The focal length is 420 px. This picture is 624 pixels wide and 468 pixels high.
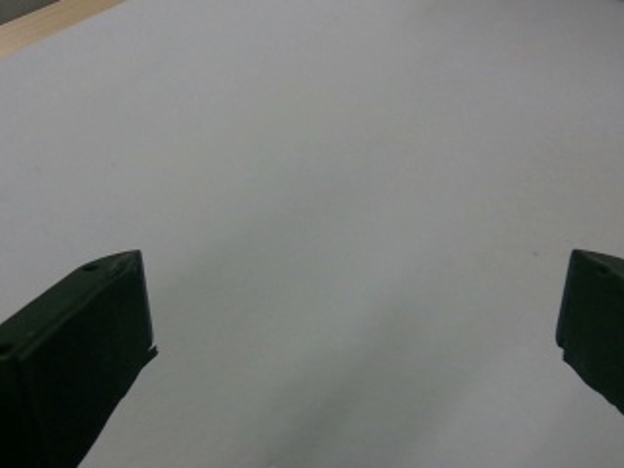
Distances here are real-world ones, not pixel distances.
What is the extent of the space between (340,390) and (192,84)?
21.6 centimetres

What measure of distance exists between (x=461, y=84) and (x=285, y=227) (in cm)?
15.0

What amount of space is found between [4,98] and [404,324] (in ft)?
0.961

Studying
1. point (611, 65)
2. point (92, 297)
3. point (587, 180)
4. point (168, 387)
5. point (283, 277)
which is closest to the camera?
point (92, 297)

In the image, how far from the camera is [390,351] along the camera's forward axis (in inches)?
6.76

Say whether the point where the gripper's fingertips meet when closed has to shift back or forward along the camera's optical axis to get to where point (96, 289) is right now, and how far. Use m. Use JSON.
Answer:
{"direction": "back", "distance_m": 0.039}

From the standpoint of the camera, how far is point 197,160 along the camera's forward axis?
9.42 inches

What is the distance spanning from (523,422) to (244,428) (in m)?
0.104

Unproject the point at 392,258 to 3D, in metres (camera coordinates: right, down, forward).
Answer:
(0.038, 0.011, 0.196)

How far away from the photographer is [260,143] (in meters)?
0.244

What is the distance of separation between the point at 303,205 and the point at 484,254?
0.297ft

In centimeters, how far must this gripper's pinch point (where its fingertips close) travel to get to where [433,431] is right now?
8.4

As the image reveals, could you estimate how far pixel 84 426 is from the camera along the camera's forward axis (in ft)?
0.228

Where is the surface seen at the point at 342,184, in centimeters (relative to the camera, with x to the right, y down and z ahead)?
(1.6, -2.6, 22.3)

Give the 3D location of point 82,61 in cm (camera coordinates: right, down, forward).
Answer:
(-16.3, -12.3, 30.2)

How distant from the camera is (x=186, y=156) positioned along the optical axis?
0.242m

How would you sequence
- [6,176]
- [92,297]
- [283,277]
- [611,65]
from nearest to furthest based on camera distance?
[92,297] → [283,277] → [6,176] → [611,65]

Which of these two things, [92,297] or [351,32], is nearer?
[92,297]

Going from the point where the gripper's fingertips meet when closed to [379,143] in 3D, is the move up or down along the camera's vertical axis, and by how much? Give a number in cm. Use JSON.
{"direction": "up", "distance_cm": 5.9}

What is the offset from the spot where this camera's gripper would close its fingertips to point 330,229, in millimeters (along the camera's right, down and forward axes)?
(-3, -10, 94)

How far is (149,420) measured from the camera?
0.163m

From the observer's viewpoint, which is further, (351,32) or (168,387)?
(351,32)

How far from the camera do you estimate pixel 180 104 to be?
0.269 metres

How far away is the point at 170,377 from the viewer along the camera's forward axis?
171 mm

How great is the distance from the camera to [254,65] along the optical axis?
0.288 m

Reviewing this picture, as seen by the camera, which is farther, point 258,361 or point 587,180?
point 587,180
